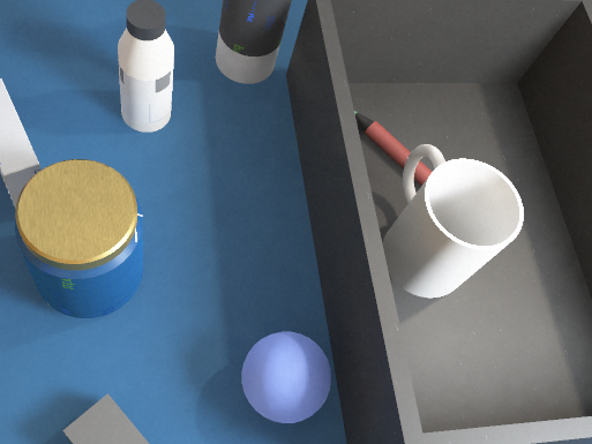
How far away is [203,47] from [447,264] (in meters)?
0.33

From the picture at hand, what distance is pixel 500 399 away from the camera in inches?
21.76

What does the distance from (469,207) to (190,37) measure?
1.044ft

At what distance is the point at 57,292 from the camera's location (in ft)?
1.52

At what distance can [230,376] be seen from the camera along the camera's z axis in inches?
20.40

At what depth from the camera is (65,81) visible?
0.61 metres

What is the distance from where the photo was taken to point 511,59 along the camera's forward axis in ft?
2.22

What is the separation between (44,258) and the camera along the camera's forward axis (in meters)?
0.42

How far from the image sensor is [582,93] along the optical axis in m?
0.62

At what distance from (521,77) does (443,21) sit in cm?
14.5

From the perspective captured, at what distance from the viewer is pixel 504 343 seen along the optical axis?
1.891ft

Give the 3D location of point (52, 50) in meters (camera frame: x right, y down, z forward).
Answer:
(-0.233, -0.165, 0.622)

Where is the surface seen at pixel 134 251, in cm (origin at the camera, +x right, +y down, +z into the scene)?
(-11.4, 2.1, 45.8)

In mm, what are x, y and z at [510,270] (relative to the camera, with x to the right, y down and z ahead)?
(193, 44, 610)

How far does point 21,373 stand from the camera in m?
0.49
